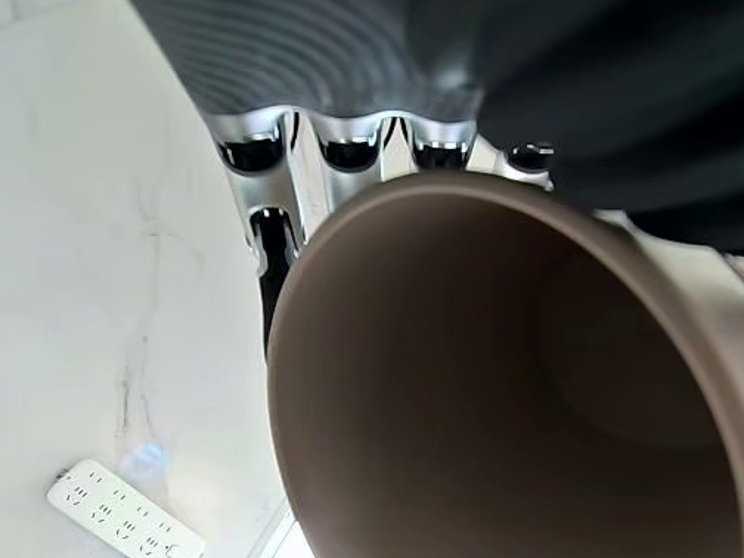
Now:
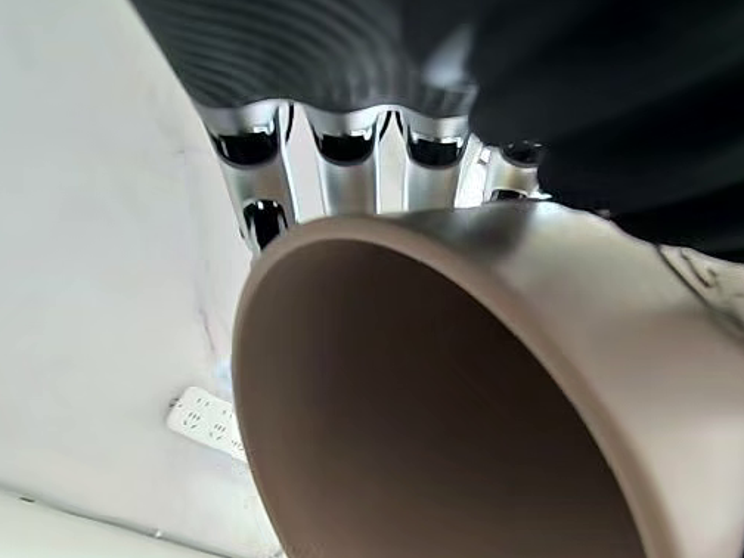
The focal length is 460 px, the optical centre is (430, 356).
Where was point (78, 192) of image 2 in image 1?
[33, 243]
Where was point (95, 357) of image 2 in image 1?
out of view
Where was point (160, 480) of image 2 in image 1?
out of view
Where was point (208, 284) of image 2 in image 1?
[141, 352]
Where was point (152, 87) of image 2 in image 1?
[138, 169]
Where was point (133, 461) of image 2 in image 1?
out of view
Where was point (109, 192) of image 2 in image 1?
[65, 249]
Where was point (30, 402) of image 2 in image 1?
out of view
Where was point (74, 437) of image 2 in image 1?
out of view
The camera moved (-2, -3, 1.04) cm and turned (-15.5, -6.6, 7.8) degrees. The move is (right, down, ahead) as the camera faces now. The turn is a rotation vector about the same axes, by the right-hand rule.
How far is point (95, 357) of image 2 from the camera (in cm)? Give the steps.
In image 1: out of view, so can't triangulate
Depth ≈ 57.2 cm
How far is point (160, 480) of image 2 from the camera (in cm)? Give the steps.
In image 1: out of view, so can't triangulate
Depth ≈ 64.9 cm
